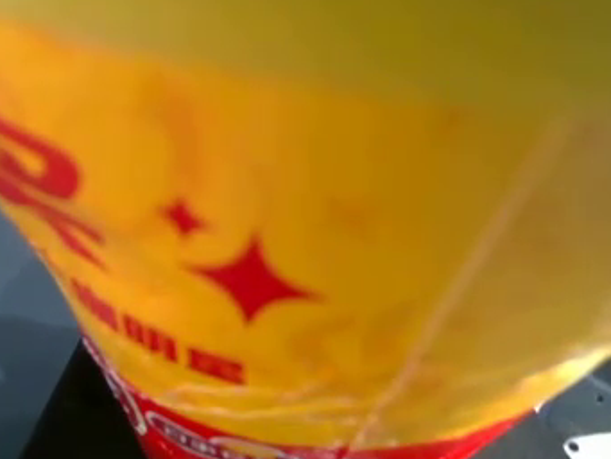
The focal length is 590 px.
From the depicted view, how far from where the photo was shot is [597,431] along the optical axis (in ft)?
1.460

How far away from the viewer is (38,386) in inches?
9.20

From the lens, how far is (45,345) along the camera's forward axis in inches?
9.67

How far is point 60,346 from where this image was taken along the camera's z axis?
0.247 metres

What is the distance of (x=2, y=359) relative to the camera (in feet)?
0.777
